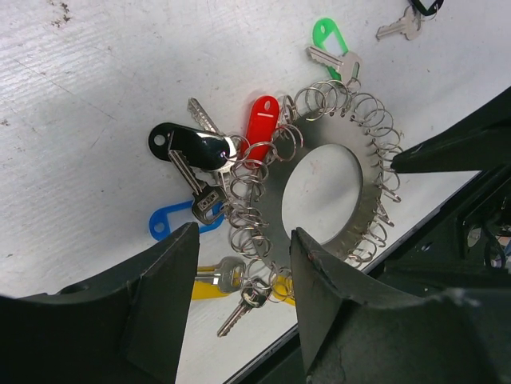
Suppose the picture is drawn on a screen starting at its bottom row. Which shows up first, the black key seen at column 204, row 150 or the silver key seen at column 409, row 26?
the black key
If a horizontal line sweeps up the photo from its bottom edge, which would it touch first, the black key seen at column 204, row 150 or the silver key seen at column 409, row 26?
the black key
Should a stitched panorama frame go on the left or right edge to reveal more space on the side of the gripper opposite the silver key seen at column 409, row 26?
left
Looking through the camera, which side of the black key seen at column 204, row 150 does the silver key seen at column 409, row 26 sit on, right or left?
right
